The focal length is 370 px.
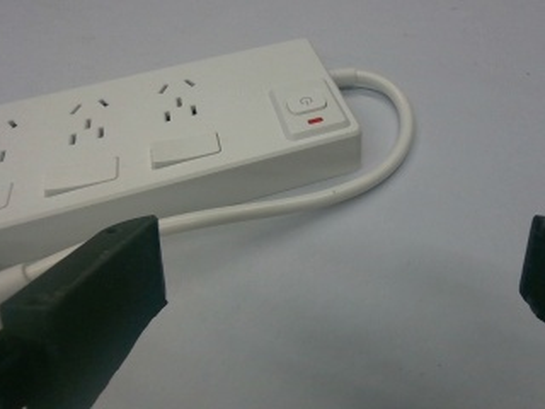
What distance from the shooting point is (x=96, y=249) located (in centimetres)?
7.7

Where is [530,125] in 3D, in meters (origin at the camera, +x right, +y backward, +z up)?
(0.137, -0.183, 0.042)

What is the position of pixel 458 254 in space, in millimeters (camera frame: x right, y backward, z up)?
(77, -146, -21)

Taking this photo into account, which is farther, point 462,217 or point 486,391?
point 462,217

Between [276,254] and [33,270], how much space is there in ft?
0.291

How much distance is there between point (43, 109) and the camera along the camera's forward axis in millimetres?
197

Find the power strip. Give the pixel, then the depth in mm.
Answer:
(140, 144), 172 mm

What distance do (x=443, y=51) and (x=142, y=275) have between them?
0.231 meters

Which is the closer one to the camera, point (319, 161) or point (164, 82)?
point (319, 161)

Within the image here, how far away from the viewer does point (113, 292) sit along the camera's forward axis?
7.4 centimetres

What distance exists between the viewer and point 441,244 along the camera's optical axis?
0.150 meters

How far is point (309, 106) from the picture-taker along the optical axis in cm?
17.0

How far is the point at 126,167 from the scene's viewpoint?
164 mm

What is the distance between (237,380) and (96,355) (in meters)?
0.071

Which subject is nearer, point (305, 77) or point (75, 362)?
point (75, 362)

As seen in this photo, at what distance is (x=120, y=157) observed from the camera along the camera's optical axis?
16.8 centimetres

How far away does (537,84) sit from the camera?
0.201 metres

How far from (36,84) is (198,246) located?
18.4cm
